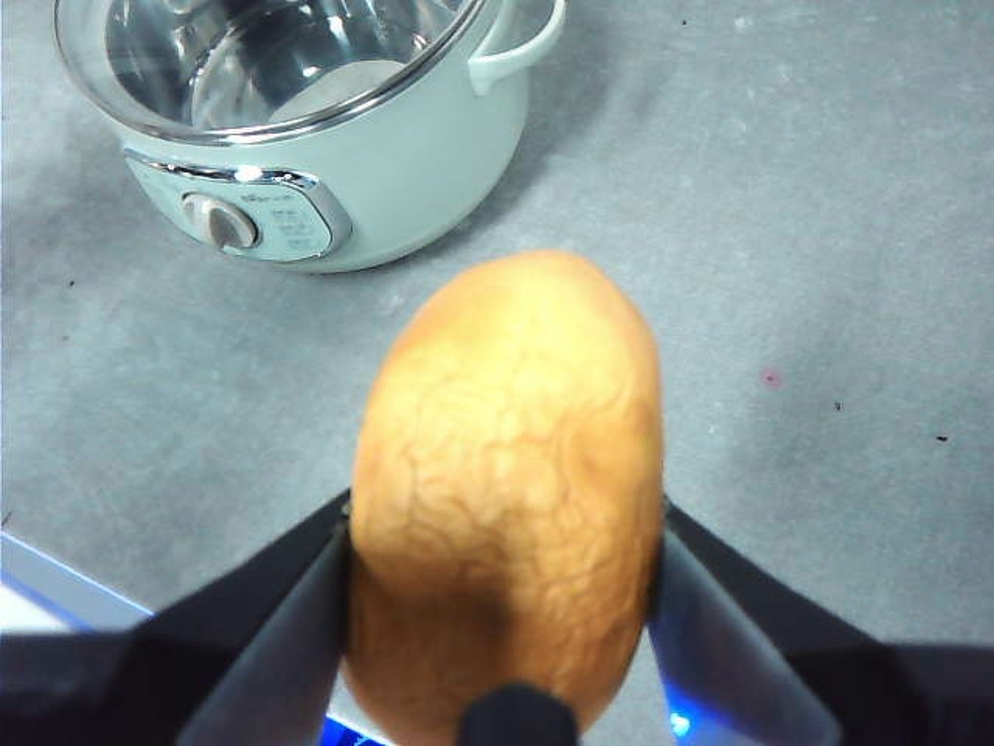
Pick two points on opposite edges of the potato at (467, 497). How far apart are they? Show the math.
Physical size ≈ 4.7 cm
Edge pixels: (353, 493), (662, 505)
Size in pixels = √((662 - 353)² + (505 - 493)²) = 309 px
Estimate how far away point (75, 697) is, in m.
0.05
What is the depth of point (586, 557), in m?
0.09
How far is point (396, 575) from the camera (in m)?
0.10
